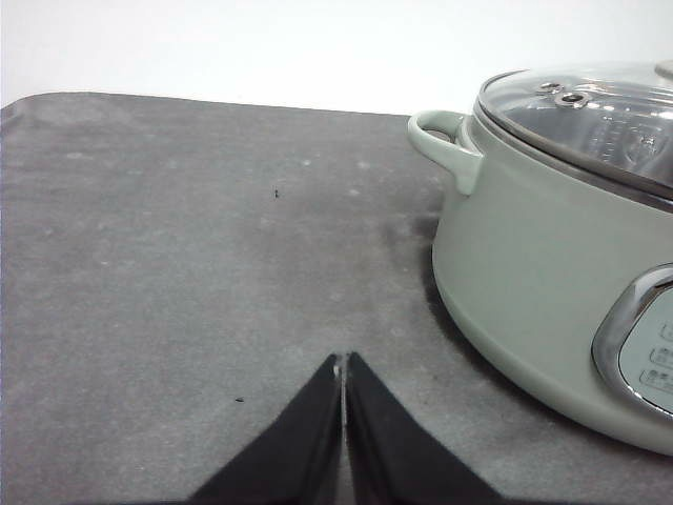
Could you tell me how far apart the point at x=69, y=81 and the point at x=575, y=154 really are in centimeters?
Around 69.9 cm, point to point.

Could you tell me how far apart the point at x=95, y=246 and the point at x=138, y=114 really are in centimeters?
Around 32.5 cm, point to point.

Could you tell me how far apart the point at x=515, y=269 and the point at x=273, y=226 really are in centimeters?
Around 23.5 cm, point to point.

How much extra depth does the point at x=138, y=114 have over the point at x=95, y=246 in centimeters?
Around 26.1 cm, I think.

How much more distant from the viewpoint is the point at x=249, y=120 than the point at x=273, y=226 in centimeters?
Something like 23.3 cm.

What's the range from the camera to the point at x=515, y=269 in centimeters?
About 23.5 cm.

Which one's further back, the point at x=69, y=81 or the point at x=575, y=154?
I think the point at x=69, y=81.

